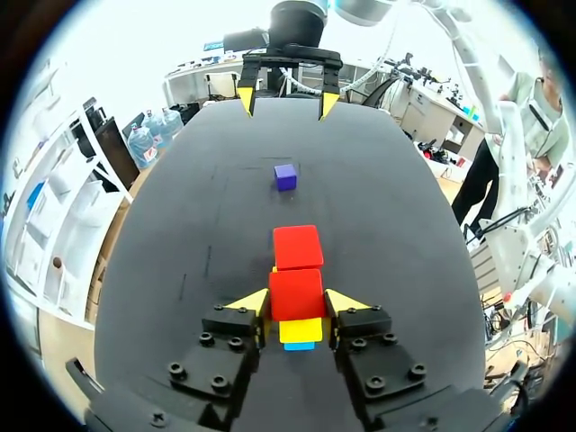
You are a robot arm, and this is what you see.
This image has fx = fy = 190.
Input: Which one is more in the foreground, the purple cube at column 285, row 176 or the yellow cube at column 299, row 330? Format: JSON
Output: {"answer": "yellow cube"}
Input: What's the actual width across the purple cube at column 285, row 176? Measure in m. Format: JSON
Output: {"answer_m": 0.034}
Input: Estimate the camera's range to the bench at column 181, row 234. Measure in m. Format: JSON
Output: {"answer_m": 0.254}
